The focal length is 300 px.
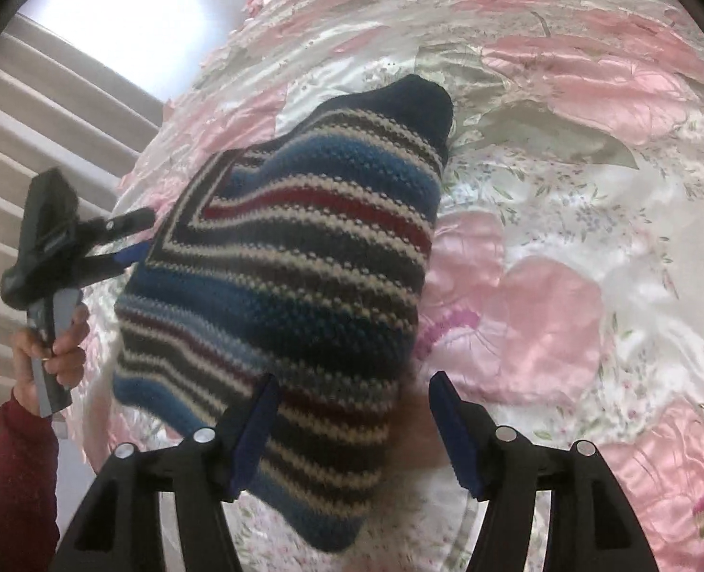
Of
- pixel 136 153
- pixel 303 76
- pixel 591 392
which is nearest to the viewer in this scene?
pixel 591 392

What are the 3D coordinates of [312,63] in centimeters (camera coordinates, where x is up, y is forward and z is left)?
(32.5, 33.8, 5.7)

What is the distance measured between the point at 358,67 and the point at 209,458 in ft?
1.123

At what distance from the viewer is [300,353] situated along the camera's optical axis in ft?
0.420

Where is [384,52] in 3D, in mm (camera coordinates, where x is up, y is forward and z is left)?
(251, 242, -34)

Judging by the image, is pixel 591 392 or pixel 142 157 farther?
pixel 142 157

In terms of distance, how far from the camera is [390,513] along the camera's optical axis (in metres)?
0.135

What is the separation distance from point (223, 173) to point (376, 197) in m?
0.165

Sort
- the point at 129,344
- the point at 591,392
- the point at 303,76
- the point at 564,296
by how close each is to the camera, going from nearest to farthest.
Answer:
the point at 591,392 → the point at 564,296 → the point at 129,344 → the point at 303,76

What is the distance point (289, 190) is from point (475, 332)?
0.428 feet

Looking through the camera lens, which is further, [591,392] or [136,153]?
[136,153]

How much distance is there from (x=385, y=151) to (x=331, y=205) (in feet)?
0.148

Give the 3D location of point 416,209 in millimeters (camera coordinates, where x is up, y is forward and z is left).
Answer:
(41, 151, -34)

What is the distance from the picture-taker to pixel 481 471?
0.063 metres

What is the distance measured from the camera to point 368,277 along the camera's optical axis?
5.23 inches

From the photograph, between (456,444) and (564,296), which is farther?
(564,296)

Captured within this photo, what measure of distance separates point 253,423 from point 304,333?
0.051 meters

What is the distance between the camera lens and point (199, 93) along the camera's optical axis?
54.2 cm

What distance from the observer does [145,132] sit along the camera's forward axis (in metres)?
0.875

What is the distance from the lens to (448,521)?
11.9 centimetres

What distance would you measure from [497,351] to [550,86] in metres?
0.232

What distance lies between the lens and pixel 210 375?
162 millimetres

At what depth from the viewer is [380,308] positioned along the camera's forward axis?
132mm
